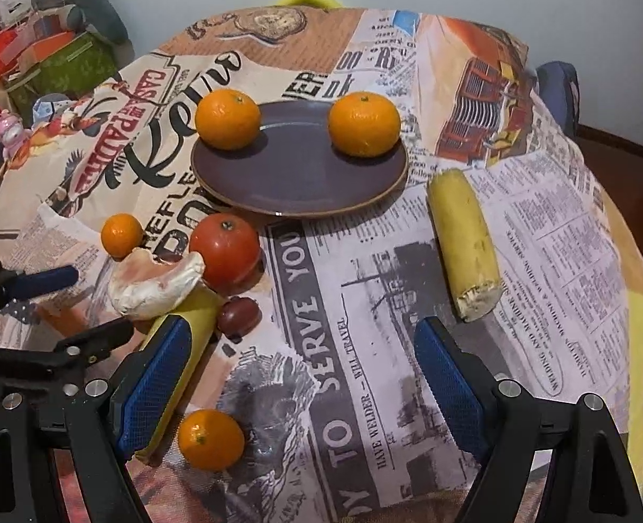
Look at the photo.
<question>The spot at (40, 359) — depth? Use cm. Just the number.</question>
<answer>11</answer>
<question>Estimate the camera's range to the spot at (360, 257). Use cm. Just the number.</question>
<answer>23</answer>
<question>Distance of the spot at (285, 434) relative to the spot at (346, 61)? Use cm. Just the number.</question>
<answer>46</answer>
